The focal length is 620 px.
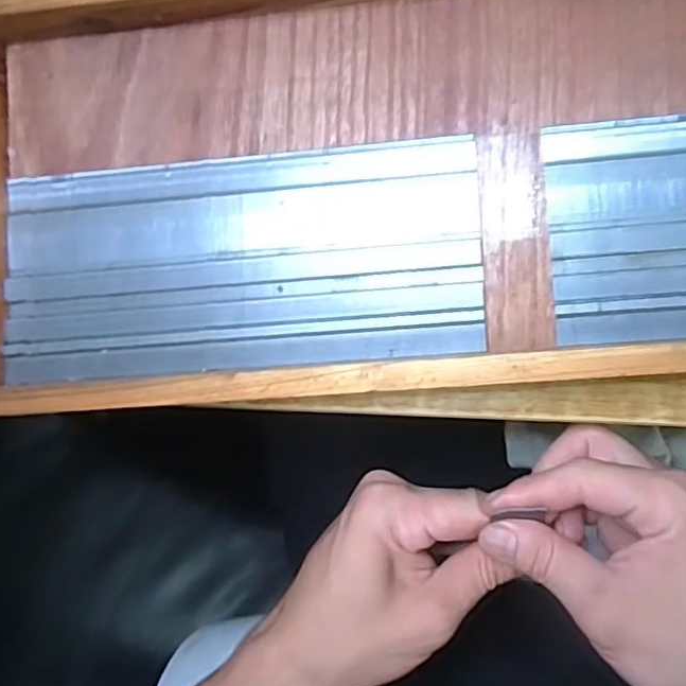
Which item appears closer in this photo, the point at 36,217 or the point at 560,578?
the point at 560,578

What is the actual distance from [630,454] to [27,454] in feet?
2.446

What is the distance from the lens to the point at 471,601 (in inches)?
11.40

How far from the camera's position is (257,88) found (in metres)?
0.311

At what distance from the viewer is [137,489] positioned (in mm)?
778

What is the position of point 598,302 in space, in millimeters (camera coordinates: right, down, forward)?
(116, -18, 260)

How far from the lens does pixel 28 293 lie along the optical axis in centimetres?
35.1

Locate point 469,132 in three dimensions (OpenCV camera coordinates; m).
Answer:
(0.061, -0.101, 0.280)

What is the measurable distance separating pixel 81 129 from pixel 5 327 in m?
0.106

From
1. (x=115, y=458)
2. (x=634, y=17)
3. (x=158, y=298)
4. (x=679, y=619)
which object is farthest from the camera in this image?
(x=115, y=458)

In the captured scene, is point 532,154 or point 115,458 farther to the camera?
point 115,458

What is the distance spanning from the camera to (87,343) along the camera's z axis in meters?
0.343

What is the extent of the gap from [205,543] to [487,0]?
62.2cm

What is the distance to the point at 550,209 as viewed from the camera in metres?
0.268

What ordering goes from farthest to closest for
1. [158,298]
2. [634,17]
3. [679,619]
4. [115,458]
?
[115,458] > [158,298] > [634,17] > [679,619]

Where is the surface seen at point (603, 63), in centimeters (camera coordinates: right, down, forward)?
(12.2, -13.2, 26.0)

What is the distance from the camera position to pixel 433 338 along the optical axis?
0.938ft

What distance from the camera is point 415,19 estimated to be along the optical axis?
287 millimetres

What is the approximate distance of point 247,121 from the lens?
31.3cm

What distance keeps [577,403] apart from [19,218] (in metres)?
0.295

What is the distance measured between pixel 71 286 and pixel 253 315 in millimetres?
99

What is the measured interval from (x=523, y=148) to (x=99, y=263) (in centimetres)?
22.0

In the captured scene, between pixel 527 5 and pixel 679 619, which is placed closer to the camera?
pixel 679 619
